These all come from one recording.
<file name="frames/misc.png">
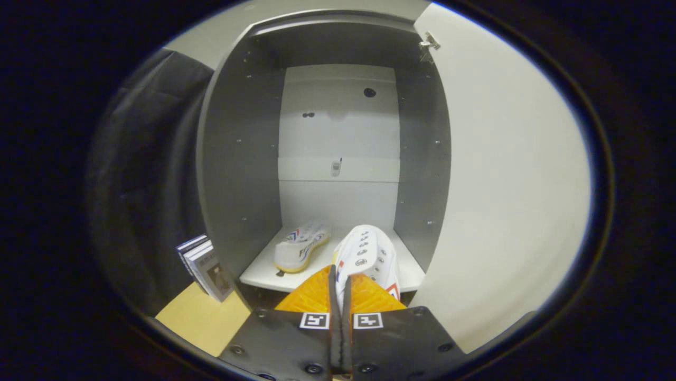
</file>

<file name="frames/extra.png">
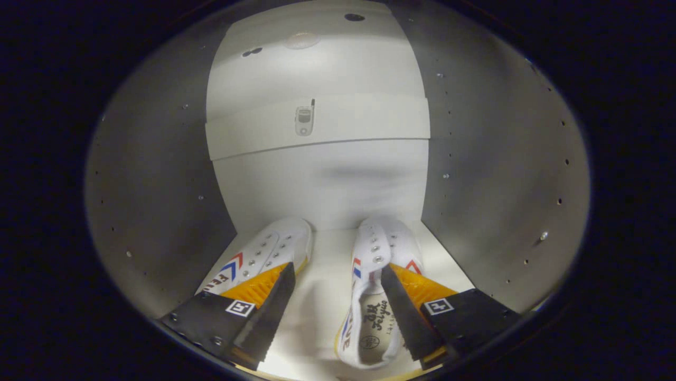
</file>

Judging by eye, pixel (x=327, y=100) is 195 millimetres from the camera.
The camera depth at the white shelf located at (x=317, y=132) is 213 millimetres.
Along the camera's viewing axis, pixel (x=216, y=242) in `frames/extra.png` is 210 millimetres out.
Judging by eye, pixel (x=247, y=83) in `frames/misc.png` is 217 millimetres from the camera.
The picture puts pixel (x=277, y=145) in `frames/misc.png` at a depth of 444 millimetres.
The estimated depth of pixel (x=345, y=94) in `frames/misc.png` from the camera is 421 millimetres.
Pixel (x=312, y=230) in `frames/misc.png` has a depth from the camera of 394 millimetres.
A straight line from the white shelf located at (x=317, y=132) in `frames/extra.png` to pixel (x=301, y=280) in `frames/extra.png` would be 211 millimetres long.
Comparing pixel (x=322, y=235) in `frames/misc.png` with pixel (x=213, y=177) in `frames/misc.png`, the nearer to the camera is pixel (x=213, y=177) in `frames/misc.png`.
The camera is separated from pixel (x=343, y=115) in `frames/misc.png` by 436 millimetres.
